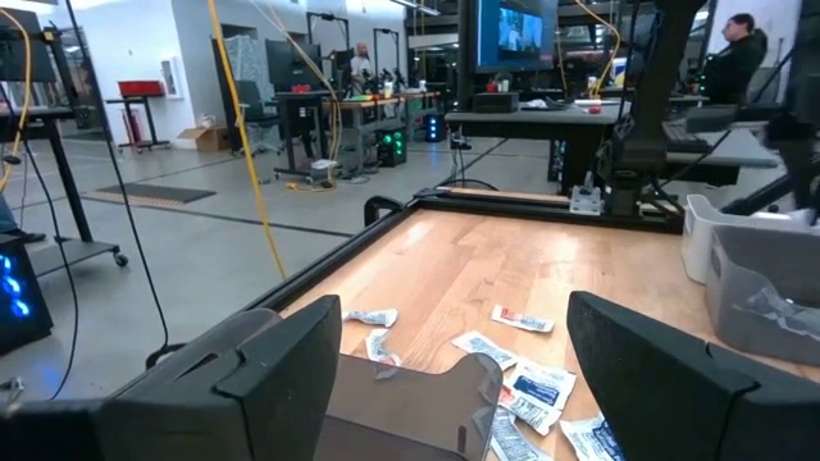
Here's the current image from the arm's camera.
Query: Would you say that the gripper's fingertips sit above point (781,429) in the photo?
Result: Yes.
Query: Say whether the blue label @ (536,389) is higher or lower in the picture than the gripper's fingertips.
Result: The blue label @ (536,389) is lower in the picture.
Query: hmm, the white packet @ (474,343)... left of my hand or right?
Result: Pretty sure it's right.
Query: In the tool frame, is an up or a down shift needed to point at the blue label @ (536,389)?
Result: In the gripper's frame, the vertical direction toward the blue label @ (536,389) is down.
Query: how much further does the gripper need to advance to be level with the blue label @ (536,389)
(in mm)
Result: Roughly 175 mm.
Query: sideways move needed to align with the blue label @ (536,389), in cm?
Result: Maybe 8.8 cm right.
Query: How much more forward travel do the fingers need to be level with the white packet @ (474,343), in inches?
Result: The white packet @ (474,343) is 9.5 in ahead.
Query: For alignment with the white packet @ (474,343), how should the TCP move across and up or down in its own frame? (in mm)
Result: It's 47 mm right and 178 mm down in the gripper's frame.
